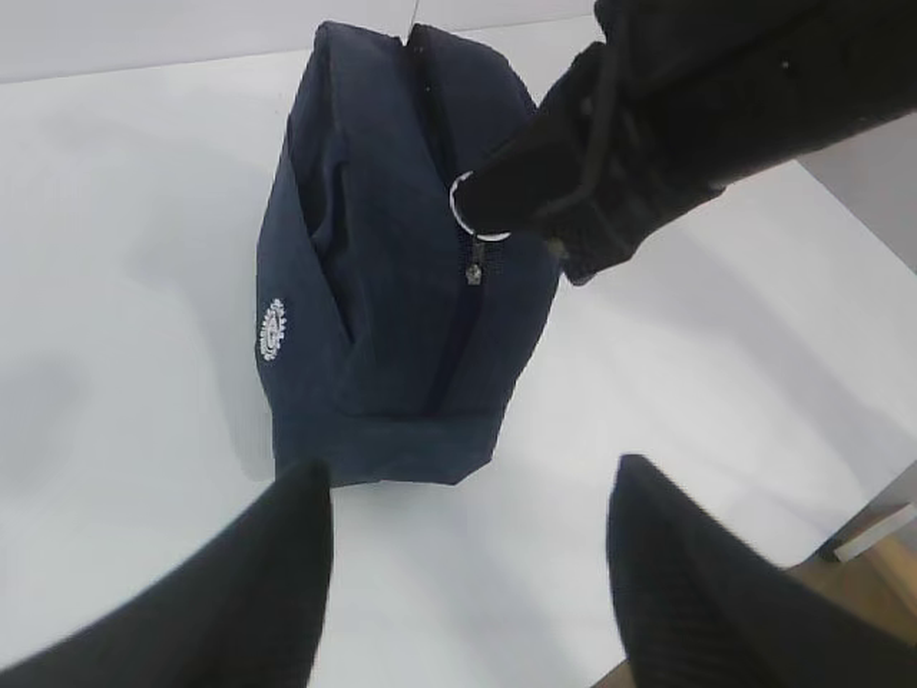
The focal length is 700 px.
Question: For this frame, decide whether the end effector is aligned with the fabric at (x=393, y=359) to within 30 millimetres.
Answer: Nope

Question: Check whether the end effector's approach axis comes within 39 millimetres of the zipper at (x=476, y=285).
Answer: Yep

Question: Approach-axis distance from fingertips to the zipper at (x=476, y=285), please. Answer in millimetres. Leave out the unit.
Answer: 176

Question: Forward gap along the gripper's axis between gripper tips and the fabric at (x=393, y=359)? Answer in millimetres. Leave out the unit.
Answer: 172

